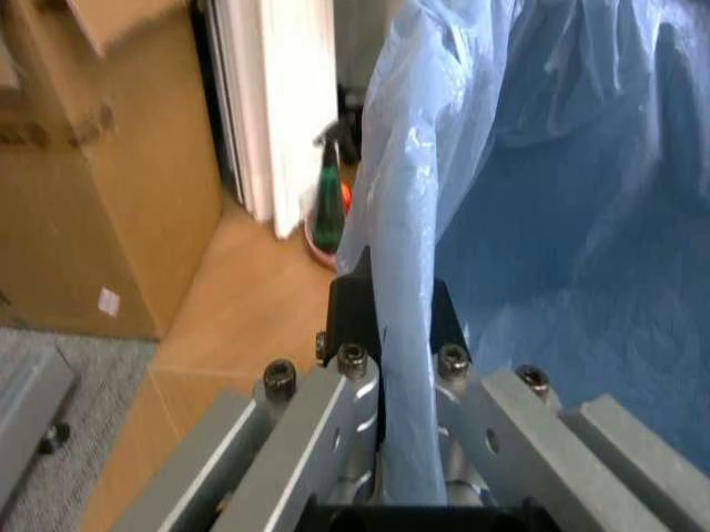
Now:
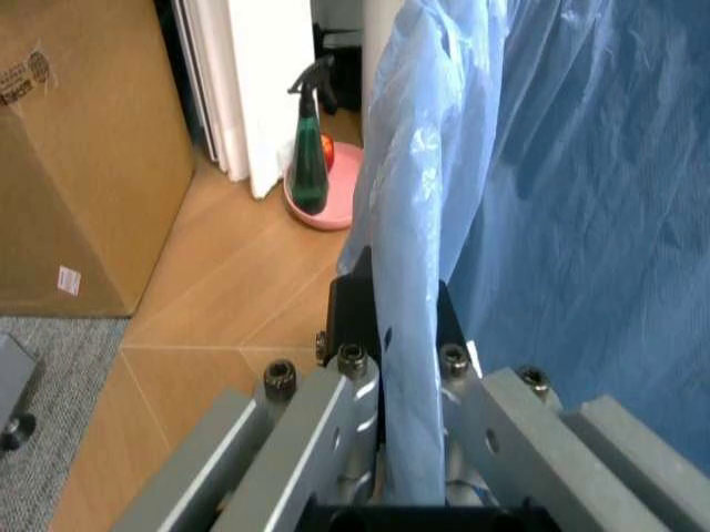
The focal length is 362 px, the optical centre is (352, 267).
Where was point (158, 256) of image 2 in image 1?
[187, 286]
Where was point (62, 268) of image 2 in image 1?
[104, 290]
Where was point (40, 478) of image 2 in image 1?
[72, 483]
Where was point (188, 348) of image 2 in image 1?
[210, 373]
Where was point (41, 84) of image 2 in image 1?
[106, 132]
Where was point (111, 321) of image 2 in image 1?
[142, 344]
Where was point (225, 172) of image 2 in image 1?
[251, 213]
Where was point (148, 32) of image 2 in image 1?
[192, 88]
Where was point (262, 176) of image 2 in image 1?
[285, 218]
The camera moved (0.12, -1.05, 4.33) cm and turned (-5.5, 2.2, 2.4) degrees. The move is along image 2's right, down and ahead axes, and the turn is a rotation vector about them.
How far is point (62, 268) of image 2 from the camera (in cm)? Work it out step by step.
In image 1: (104, 290)
Lens distortion: small
With the camera's turn undone = (104, 290) rotated by (5.5, -2.2, -2.4) degrees = (84, 266)
Parallax in x = 84 - 62 = 22 px
Pixels from centre = 84 - 352 = -268 px
Depth = (focal length * move right - pixels from centre * move ahead) / parallax = (362 * 0.12 - (-268) * 4.33) / 22 = (43.44 - (-1160.44)) / 22 = 1203.88 / 22 = 54.7 cm
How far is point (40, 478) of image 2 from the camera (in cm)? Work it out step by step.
In image 1: (72, 483)
Lens distortion: small, but non-square pixels can throw off triangulation
Depth ~ 48.6 cm
